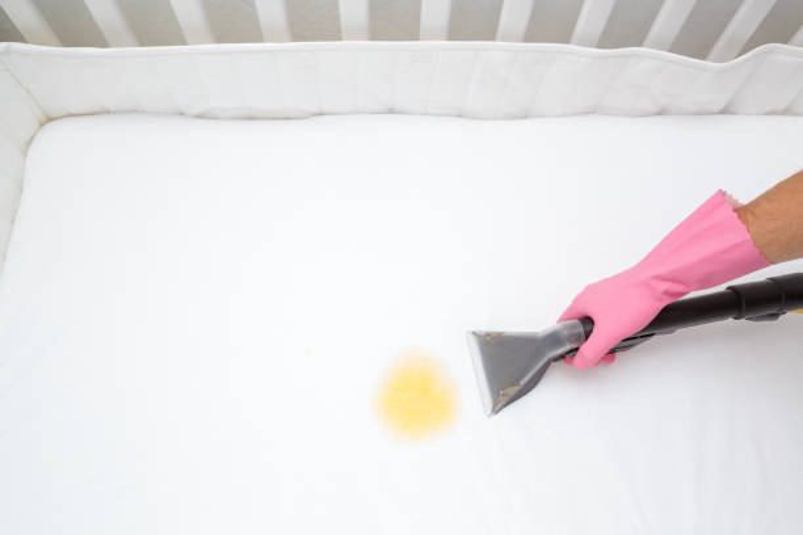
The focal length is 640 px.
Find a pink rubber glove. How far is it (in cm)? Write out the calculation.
Position in the image: (665, 278)
Edges: (568, 359), (741, 223)
Size in pixels = √((741 − 568)² + (359 − 223)²) = 220 px
Physical size ≈ 22.4 cm
Depth = focal length × physical size ÷ size in pixels = 640 × 22.4 ÷ 220 = 65.2 cm
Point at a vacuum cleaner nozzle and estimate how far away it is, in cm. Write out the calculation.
Position in the image: (517, 359)
Edges: (478, 382), (581, 327)
Size in pixels = √((581 − 478)² + (382 − 327)²) = 117 px
Physical size ≈ 12.8 cm
Depth = focal length × physical size ÷ size in pixels = 640 × 12.8 ÷ 117 = 70.0 cm
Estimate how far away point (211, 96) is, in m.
0.856
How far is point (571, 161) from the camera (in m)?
0.881
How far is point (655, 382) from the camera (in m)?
0.731
